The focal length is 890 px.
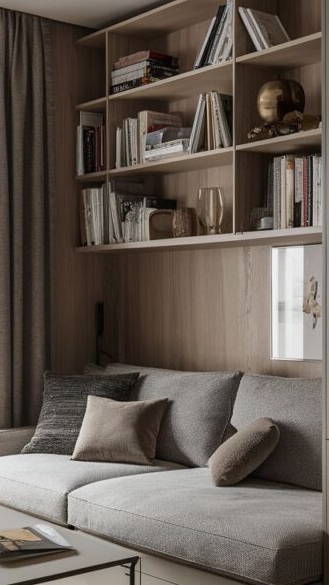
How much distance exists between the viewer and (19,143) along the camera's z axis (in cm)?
451

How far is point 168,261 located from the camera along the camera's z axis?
4.55 metres

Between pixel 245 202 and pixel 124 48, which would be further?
pixel 124 48

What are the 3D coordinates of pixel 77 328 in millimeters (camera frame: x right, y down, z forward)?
(-470, 195, 4789)

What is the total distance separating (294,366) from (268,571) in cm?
136

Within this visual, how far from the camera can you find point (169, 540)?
2.93 metres

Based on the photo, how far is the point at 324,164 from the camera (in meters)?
2.80

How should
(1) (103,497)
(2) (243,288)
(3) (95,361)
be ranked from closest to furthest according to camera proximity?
1. (1) (103,497)
2. (2) (243,288)
3. (3) (95,361)

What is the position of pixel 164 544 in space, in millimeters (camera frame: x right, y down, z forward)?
(0, 844, 2943)

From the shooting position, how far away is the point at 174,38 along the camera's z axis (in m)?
4.49

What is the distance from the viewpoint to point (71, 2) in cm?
436

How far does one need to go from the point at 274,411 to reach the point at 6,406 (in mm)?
1512

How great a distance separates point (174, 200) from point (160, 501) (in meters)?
1.81

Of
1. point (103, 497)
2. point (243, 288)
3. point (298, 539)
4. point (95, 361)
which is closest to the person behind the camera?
point (298, 539)

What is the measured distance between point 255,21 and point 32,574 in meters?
2.35

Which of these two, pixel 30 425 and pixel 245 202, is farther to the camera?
pixel 30 425

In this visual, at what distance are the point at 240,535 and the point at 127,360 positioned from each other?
7.14ft

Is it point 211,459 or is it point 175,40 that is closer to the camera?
point 211,459

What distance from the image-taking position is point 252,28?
3.68 metres

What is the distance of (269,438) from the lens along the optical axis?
3322 mm

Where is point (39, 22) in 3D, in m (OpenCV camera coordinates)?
(-0.64, -1.39, 4.61)

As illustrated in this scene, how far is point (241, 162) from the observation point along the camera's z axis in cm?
374

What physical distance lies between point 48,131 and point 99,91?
1.50 ft
